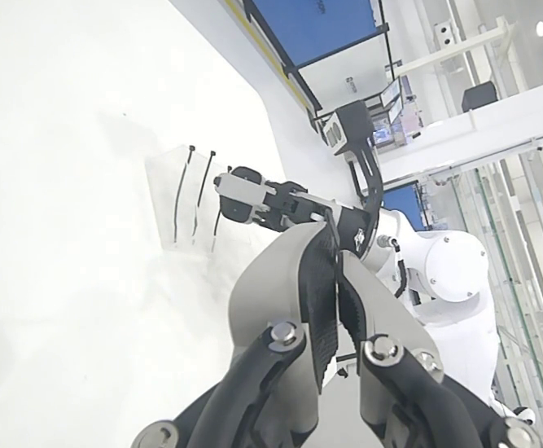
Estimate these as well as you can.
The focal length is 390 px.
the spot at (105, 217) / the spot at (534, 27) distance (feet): 18.2
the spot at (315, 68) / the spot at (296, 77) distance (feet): 0.6
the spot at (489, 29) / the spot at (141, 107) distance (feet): 19.3
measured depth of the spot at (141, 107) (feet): 1.3
